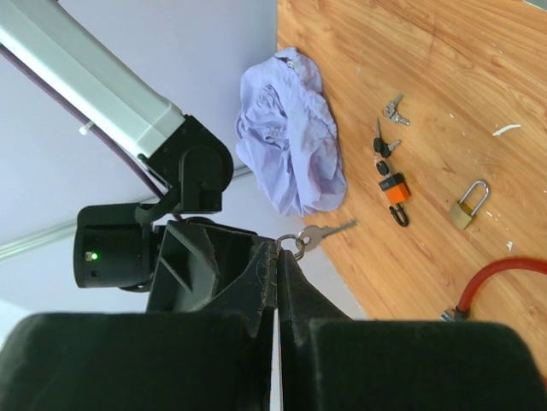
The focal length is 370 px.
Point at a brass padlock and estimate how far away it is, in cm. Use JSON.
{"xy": [463, 213], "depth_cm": 46.2}
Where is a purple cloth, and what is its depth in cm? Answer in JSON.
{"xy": [299, 167], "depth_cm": 75.0}
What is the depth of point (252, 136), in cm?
87.8
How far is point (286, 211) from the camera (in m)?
0.908
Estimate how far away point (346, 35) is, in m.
0.572
